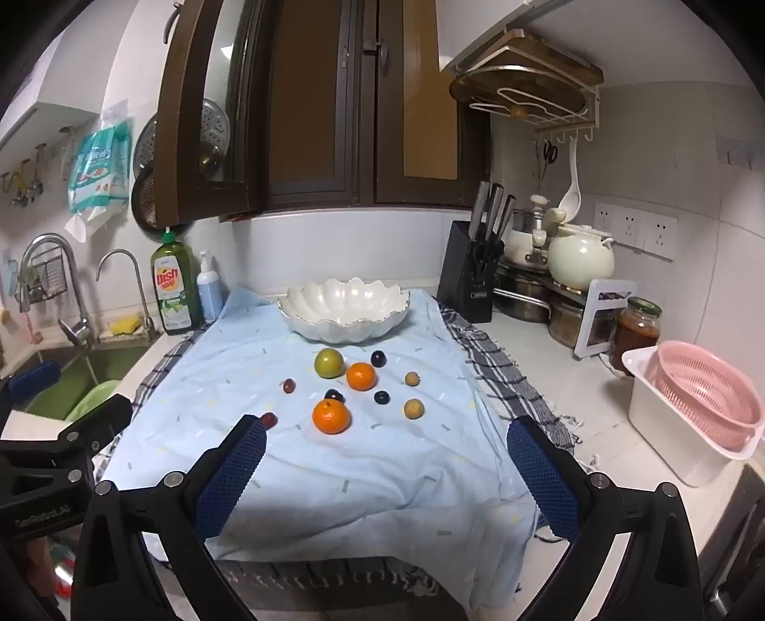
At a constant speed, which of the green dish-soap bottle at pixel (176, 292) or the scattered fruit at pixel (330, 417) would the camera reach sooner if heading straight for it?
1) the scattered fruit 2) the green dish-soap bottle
1
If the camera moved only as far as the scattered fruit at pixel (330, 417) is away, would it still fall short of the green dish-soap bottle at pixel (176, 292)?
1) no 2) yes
2
